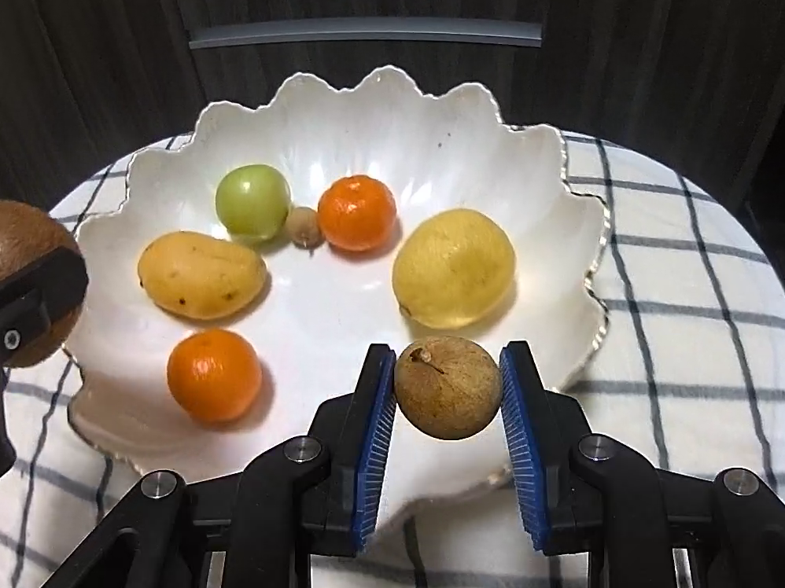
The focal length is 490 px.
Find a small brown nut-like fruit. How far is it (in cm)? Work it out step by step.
Position in the image: (445, 378)
Endpoints: (447, 336), (447, 439)
Apparent span = 439 − 336 = 103 px
Actual span ≈ 2.4 cm
Depth = focal length × actual span ÷ apparent span = 490 × 2.4 ÷ 103 = 11.4 cm
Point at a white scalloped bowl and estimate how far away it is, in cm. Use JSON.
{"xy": [445, 152], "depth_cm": 31.4}
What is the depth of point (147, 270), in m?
0.236
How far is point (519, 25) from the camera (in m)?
0.649
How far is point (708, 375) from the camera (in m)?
0.232
